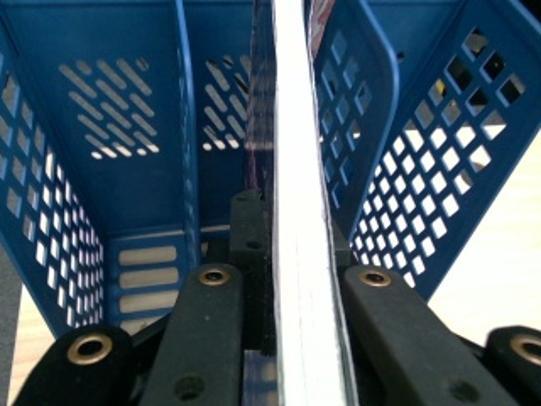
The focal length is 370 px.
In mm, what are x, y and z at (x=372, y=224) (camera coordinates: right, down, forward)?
(101, 21, 376)

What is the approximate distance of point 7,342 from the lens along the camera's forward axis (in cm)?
84.6

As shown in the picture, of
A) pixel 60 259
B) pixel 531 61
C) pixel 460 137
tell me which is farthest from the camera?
pixel 460 137

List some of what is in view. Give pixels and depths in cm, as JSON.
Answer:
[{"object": "basket", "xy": [56, 170], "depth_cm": 22.6}]

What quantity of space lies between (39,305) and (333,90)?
0.199 meters

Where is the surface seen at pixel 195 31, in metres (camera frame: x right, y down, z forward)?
(-0.042, -0.095, 0.201)

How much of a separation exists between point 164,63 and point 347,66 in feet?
0.344

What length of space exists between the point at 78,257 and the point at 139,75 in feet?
0.455

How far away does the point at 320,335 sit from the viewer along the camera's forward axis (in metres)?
0.061

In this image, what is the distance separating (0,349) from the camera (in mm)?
837

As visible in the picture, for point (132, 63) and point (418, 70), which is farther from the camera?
point (418, 70)

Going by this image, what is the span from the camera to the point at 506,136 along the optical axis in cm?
20.4

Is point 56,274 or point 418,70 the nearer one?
point 56,274

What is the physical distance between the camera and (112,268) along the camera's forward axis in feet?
1.179

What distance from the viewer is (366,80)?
17.3cm

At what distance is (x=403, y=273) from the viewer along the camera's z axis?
30.4 cm

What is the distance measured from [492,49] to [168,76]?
18.3cm

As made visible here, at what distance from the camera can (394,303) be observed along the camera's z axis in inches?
2.73
